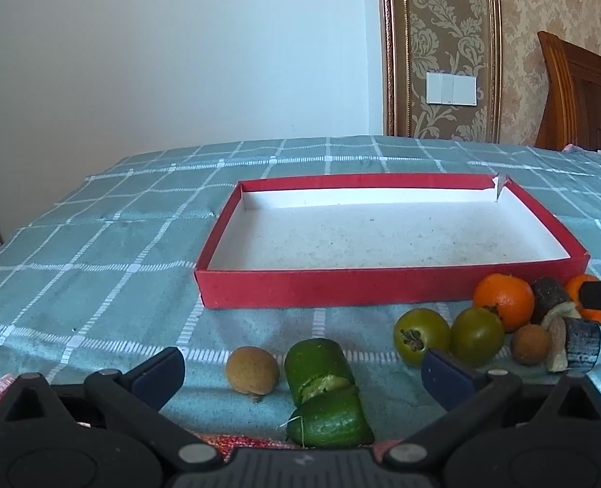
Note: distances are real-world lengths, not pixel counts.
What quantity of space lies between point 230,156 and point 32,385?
0.594m

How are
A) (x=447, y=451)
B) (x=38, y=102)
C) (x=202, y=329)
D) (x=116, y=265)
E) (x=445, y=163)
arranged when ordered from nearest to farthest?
(x=447, y=451)
(x=202, y=329)
(x=116, y=265)
(x=445, y=163)
(x=38, y=102)

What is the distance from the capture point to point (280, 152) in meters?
0.628

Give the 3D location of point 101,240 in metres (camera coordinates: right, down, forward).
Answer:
(-0.229, -0.007, 0.370)

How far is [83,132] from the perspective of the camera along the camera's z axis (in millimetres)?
821

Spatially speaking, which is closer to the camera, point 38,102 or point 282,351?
point 282,351

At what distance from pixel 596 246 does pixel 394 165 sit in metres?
0.320

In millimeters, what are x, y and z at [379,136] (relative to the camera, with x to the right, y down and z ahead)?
(159, -219, 695)

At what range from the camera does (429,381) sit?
12.0 cm

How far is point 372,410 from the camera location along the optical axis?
0.558 feet

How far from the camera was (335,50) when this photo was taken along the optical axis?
33.58 inches

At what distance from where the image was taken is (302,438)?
0.143 m

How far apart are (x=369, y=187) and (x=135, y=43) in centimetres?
76.7

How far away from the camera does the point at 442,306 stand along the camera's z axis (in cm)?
23.8

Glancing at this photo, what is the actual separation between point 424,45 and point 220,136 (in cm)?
59.8

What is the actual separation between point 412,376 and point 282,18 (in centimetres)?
89.9

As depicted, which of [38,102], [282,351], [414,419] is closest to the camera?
[414,419]

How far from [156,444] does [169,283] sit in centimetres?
24.0

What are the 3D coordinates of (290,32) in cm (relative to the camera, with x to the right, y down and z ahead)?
(-2.6, -54.6, 81.2)

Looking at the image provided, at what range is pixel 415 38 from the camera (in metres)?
0.796

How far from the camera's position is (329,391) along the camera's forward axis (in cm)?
15.6

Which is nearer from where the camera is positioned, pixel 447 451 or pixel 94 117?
pixel 447 451

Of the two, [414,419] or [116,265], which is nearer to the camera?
[414,419]
